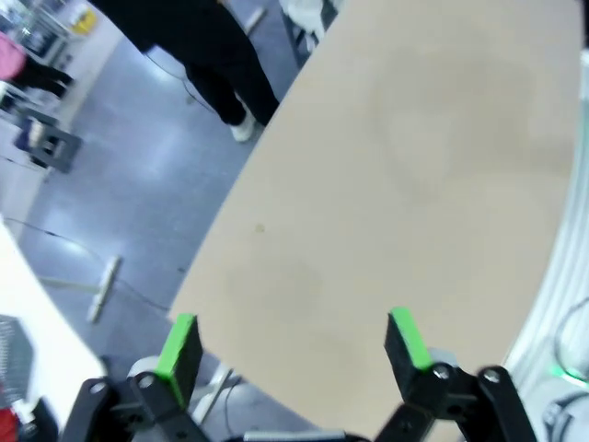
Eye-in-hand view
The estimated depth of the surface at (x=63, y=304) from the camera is two hundred five centimetres.
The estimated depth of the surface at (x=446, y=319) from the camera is forty-eight centimetres.
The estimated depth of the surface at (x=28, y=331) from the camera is eighty-four centimetres.
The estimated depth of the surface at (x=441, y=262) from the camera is fifty-one centimetres.
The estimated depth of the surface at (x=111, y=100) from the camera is two hundred forty-two centimetres.
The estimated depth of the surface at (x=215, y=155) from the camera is one hundred eighty-five centimetres.
